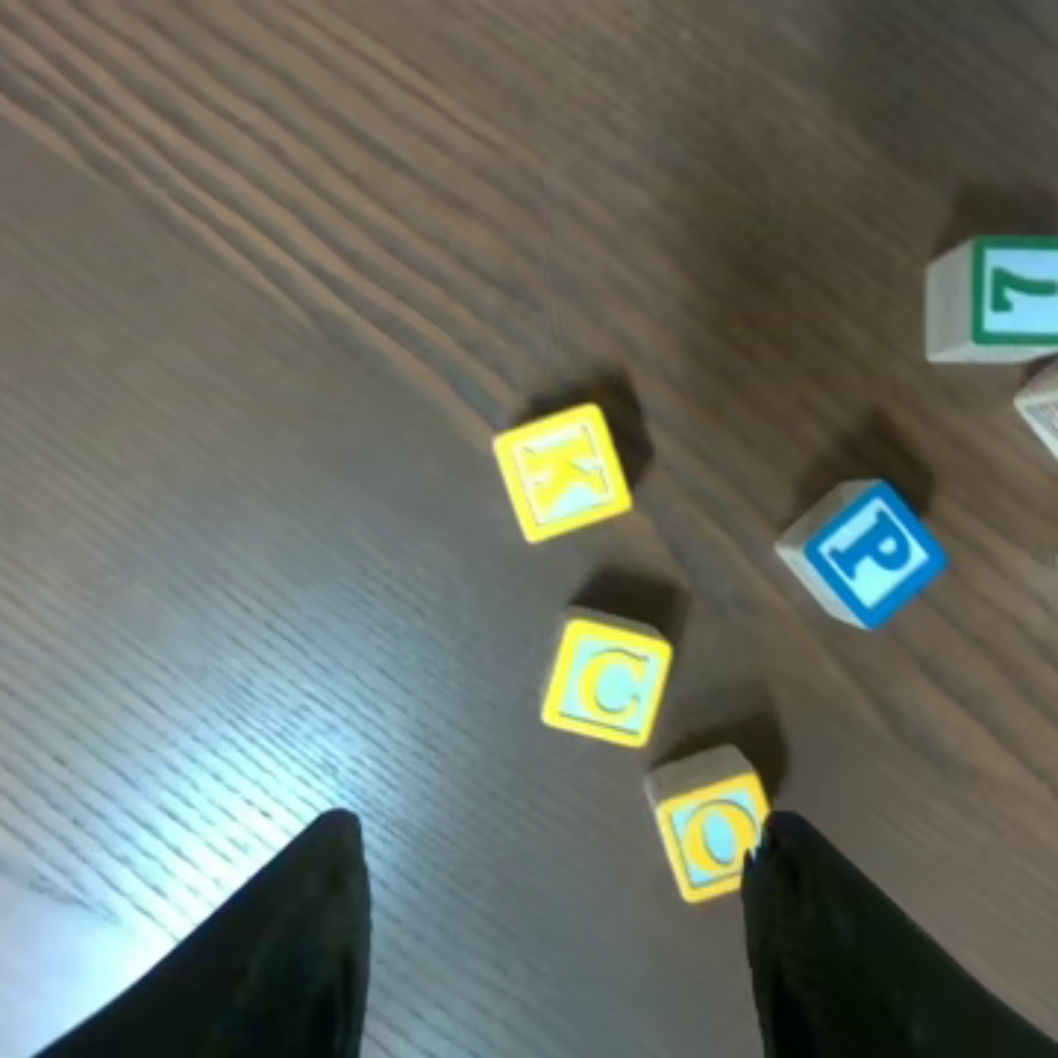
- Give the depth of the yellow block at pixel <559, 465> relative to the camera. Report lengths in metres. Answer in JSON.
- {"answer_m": 0.254}
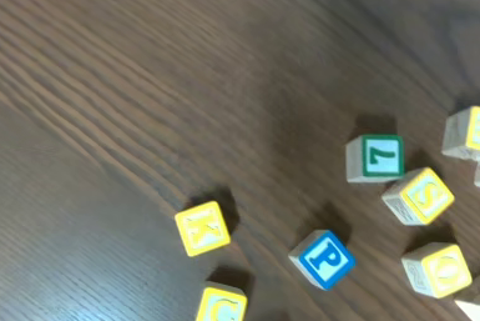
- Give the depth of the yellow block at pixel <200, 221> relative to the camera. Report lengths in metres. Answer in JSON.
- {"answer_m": 0.271}
